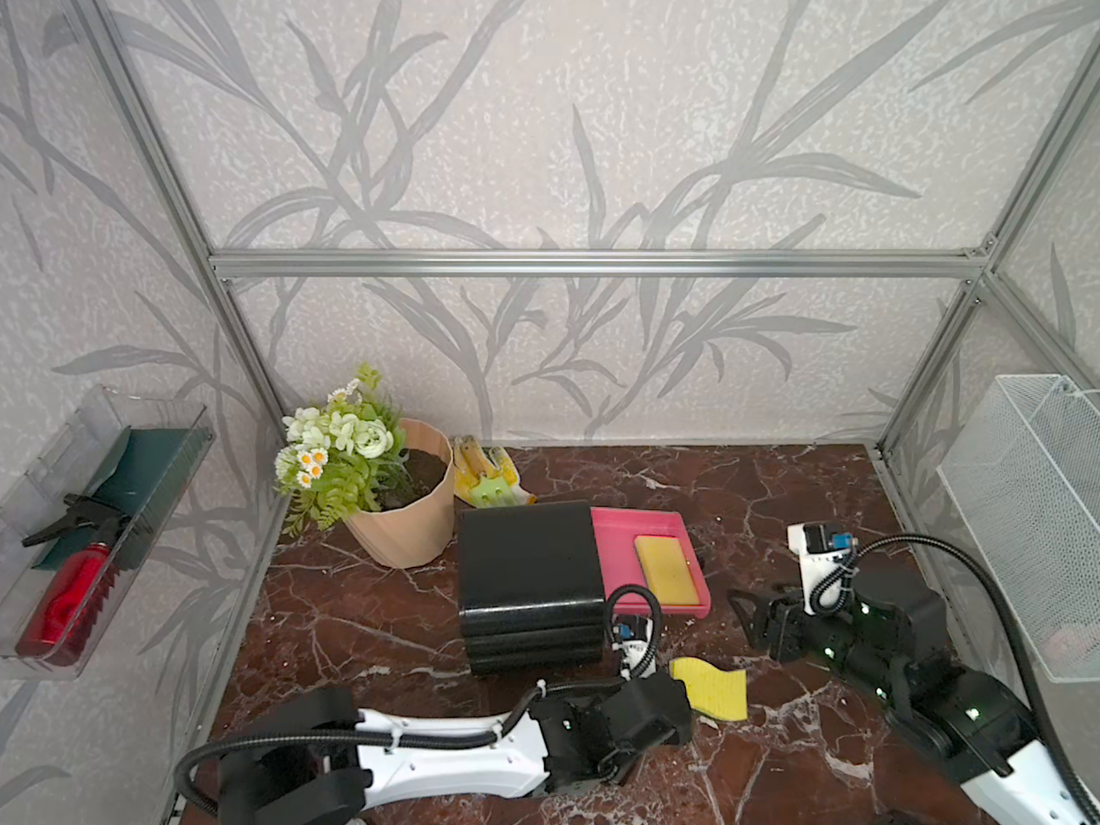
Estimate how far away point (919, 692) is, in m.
0.528
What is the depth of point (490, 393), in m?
1.186
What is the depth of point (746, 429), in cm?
125.7
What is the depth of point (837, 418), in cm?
123.1
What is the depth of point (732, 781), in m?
0.837
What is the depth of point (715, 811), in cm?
81.3
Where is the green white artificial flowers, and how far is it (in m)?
(336, 455), 0.813 m
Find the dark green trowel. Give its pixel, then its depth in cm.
(137, 481), 74.1 cm
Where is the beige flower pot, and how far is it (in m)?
(407, 532), 0.943 m
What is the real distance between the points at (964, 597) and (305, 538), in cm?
113.6
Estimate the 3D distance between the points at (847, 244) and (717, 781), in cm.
81.6
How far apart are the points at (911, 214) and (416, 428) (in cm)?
82.2
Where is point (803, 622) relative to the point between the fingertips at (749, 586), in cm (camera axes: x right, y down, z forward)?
2.7, 2.4, -9.5
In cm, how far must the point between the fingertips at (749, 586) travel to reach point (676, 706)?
19.4
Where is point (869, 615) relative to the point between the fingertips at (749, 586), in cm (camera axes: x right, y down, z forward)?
4.6, -0.1, -19.1
